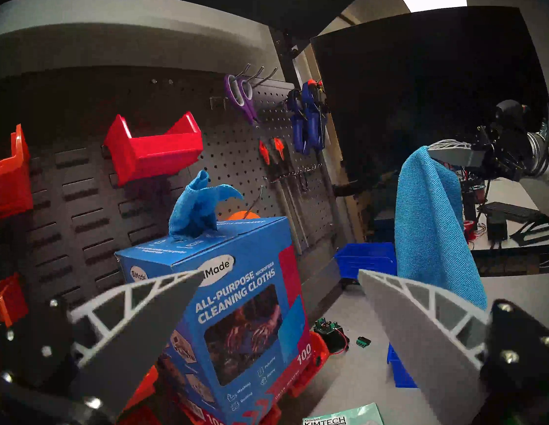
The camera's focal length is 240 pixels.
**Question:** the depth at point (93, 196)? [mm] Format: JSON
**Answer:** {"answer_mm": 345}

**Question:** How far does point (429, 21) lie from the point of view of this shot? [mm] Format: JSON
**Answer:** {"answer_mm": 439}

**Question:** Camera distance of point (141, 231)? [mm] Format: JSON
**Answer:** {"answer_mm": 392}

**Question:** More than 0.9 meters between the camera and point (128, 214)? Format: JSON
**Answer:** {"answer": false}

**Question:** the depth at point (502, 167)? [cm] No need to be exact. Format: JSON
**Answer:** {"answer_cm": 27}

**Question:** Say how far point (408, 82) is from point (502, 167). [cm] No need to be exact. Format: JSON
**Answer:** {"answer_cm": 33}

